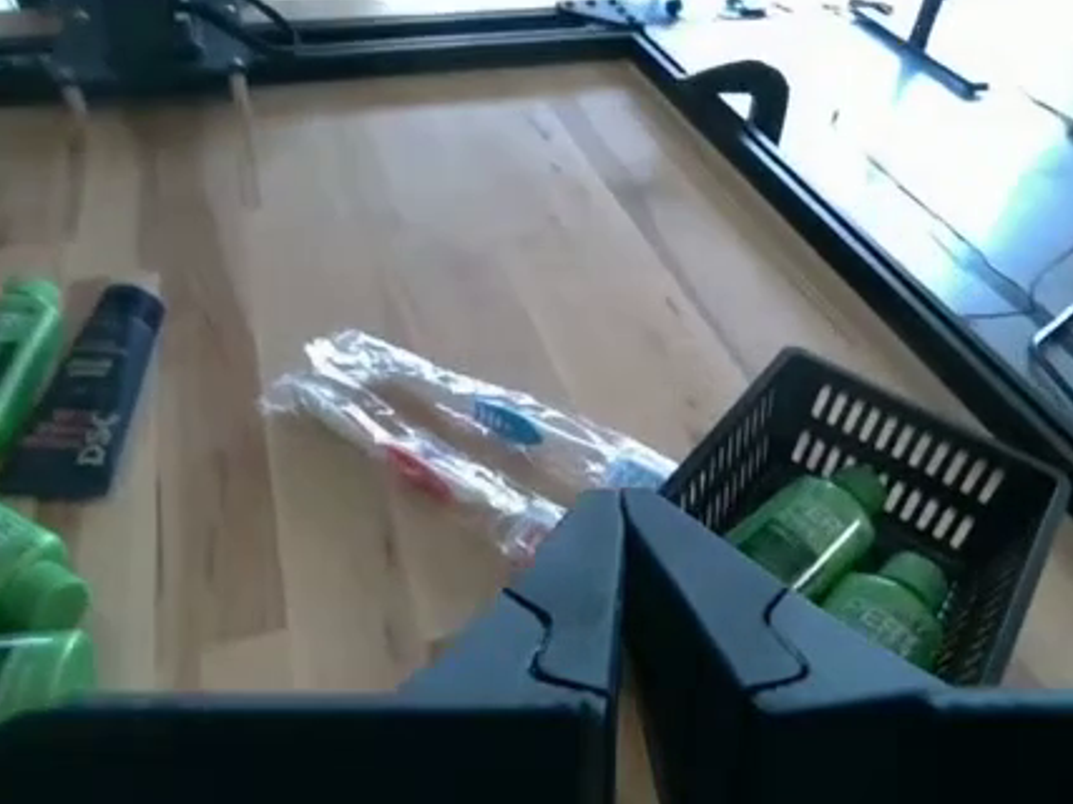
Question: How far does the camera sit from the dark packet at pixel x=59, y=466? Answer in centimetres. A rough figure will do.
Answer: 32 centimetres

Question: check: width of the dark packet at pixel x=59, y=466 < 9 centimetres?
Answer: yes

